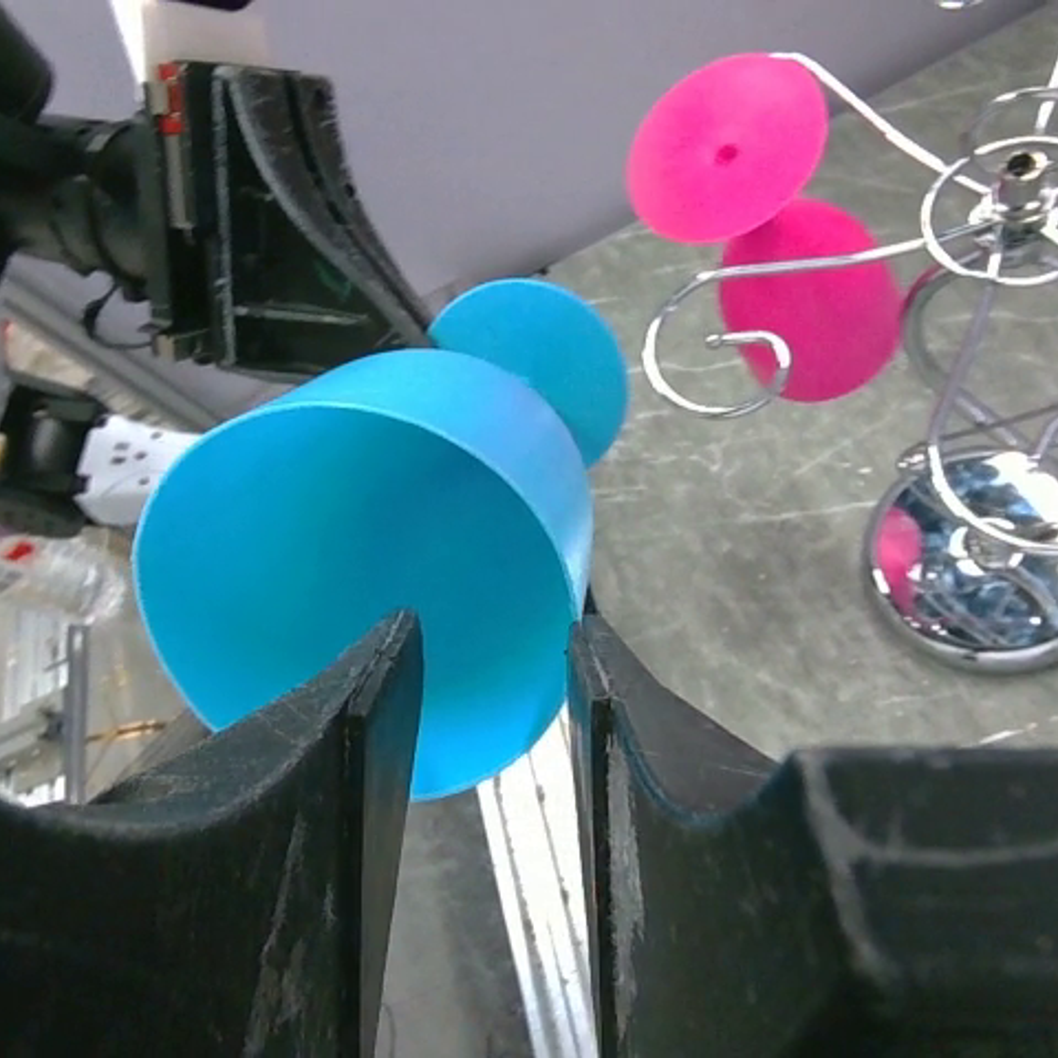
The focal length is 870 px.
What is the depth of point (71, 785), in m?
0.786
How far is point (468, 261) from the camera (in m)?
0.812
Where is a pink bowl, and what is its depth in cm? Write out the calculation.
Position in the image: (728, 144)
Edges: (649, 225), (805, 69)
Size in pixels = √((805 - 649)² + (225 - 69)²) = 221 px
Actual size ≈ 7.7 cm
Distance = focal length · actual size / size in pixels = 870 · 7.7 / 221 = 30.3 cm
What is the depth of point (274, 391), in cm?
88.7
